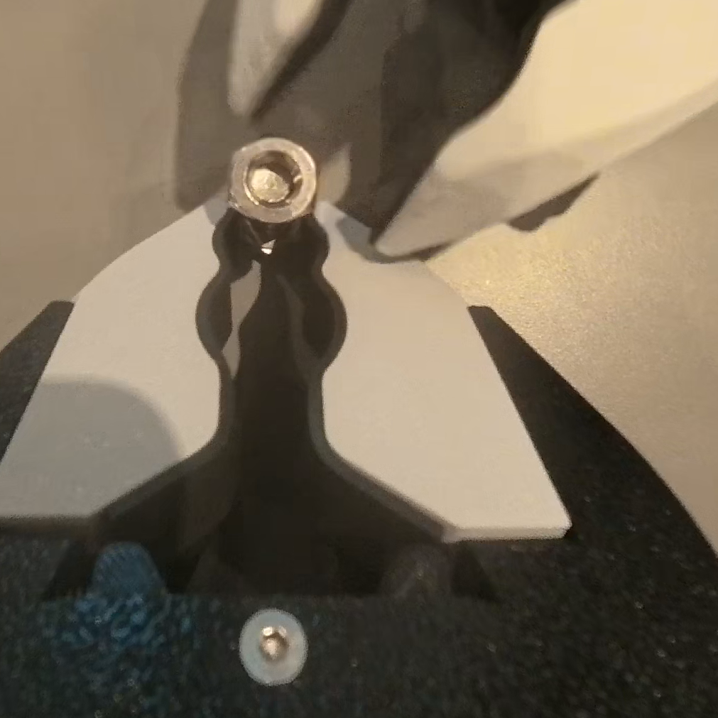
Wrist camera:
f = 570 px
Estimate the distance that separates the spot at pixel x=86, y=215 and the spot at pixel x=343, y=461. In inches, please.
4.0 inches
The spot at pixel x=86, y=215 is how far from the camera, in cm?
13.4 centimeters
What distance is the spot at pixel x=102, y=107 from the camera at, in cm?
13.4 centimeters
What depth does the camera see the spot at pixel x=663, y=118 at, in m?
0.083 meters
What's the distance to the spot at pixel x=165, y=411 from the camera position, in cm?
7.6 centimeters
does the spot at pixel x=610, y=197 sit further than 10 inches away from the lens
no
